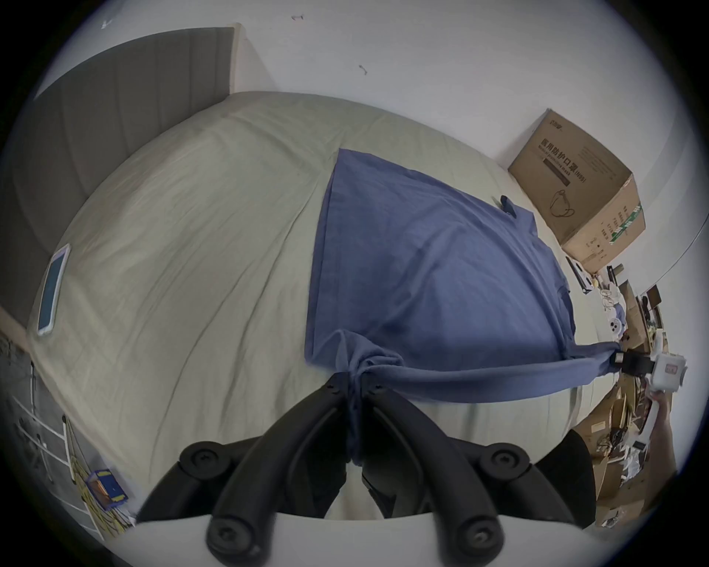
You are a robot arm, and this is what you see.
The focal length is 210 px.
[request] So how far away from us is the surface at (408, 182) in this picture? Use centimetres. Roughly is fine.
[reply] approx. 36 centimetres
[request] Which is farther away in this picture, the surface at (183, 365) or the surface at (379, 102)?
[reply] the surface at (379, 102)
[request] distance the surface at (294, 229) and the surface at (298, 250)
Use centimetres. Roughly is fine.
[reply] approx. 3 centimetres
